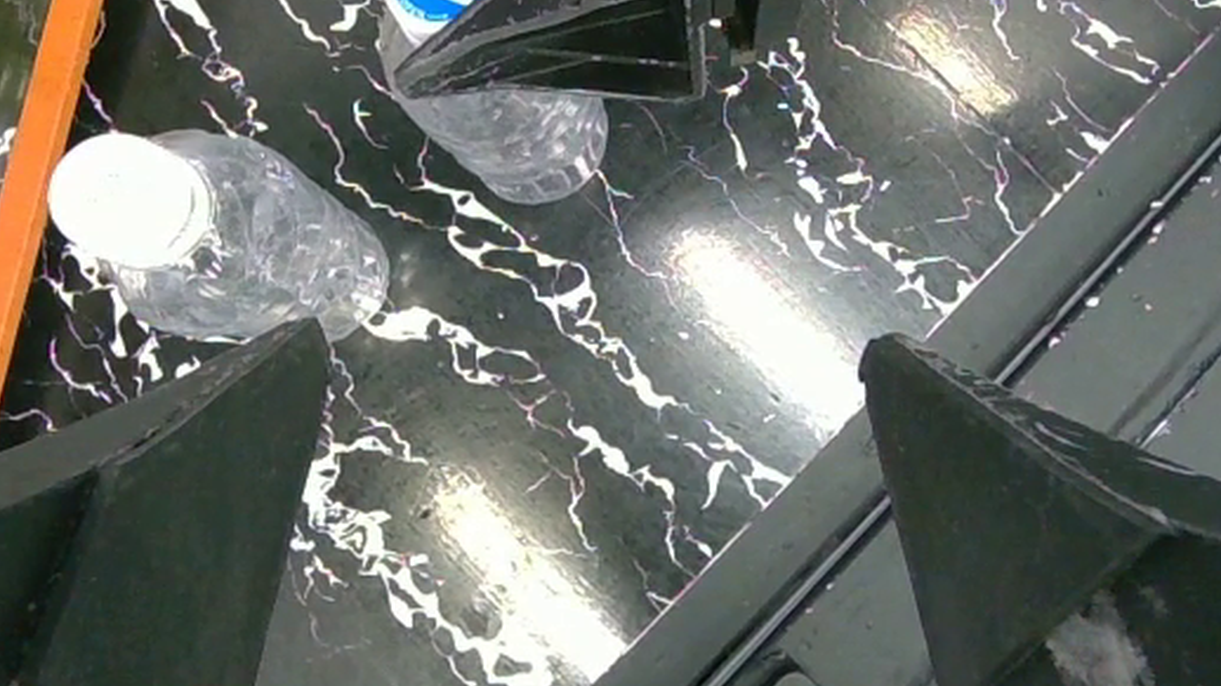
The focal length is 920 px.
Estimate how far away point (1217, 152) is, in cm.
45.2
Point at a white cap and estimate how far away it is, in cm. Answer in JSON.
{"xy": [128, 201], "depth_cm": 22.1}
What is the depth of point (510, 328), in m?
0.429
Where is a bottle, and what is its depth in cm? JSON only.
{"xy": [218, 241], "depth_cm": 25.3}
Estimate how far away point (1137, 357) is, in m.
0.433
